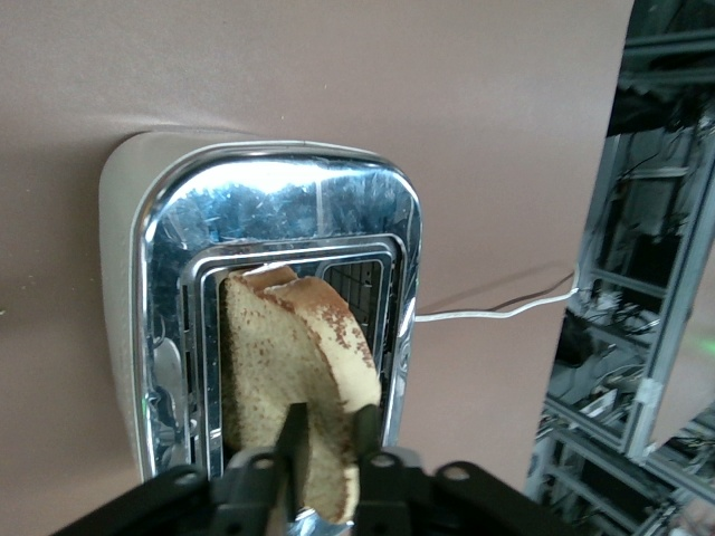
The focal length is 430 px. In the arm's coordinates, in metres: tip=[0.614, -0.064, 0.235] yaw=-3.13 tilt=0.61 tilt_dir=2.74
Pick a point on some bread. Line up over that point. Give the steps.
Bread: at (293, 357)
Going straight down, the gripper lands at: (331, 427)
Gap right in the image ~ -0.008 m
Gap up in the image ~ 0.028 m
Image right, in the arm's axes = (cos(yaw), sin(yaw)) = (cos(-3.13), sin(-3.13)) = (-1.000, -0.012)
Image up, in the arm's axes = (-sin(yaw), cos(yaw)) = (0.012, -1.000)
Move = gap right * image right + gap up * image up = -0.008 * (-1.000, -0.012) + 0.028 * (0.012, -1.000) = (0.008, -0.028) m
New position = tip + move = (0.614, -0.064) + (0.008, -0.028) = (0.622, -0.092) m
Distance to move = sqrt(0.008**2 + (-0.028)**2) = 0.029 m
Lined up to begin with (within 0.02 m)? 0.029 >= 0.02, so no
